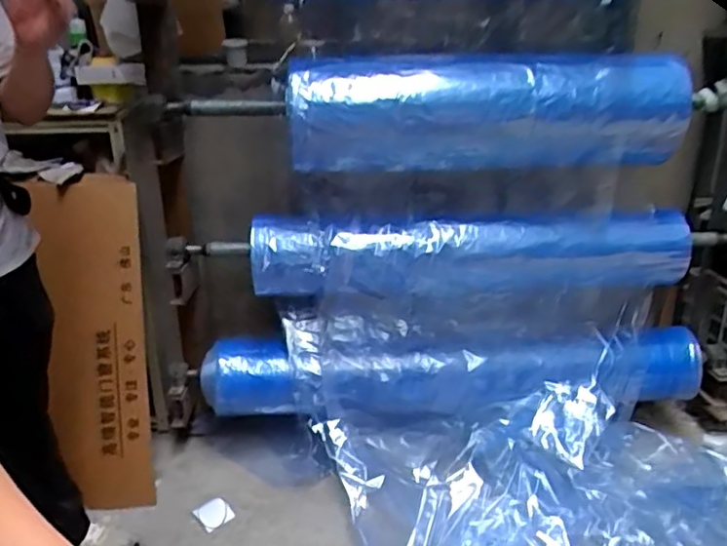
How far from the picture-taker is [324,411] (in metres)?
1.709

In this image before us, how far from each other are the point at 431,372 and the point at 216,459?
71.0 centimetres

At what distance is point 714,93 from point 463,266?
2.827 feet

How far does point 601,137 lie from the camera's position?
158.8 cm

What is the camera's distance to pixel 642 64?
1.593m

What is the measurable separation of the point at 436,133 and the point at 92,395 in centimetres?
114.0

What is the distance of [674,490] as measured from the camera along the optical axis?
64.15 inches

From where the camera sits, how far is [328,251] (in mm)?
1629

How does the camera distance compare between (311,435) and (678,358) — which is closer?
(311,435)

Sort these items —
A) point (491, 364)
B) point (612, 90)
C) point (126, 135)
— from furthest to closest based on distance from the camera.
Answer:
point (491, 364), point (126, 135), point (612, 90)

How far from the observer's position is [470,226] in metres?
1.638

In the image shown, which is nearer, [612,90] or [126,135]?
[612,90]

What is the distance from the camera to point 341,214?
63.51 inches

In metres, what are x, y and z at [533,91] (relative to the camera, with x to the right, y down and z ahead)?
(0.419, -0.448, 1.501)

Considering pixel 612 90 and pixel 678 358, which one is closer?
pixel 612 90

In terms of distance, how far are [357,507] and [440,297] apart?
59.5 centimetres

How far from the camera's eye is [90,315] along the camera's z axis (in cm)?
159.5

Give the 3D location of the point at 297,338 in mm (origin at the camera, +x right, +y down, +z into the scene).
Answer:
(-195, 195, 1807)

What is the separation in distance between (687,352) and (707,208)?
0.533m

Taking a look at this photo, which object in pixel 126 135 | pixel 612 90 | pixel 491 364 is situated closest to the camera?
pixel 612 90

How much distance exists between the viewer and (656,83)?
1.568m

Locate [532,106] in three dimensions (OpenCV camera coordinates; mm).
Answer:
(426, -418, 1533)

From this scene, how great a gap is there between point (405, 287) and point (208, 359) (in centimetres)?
63.0
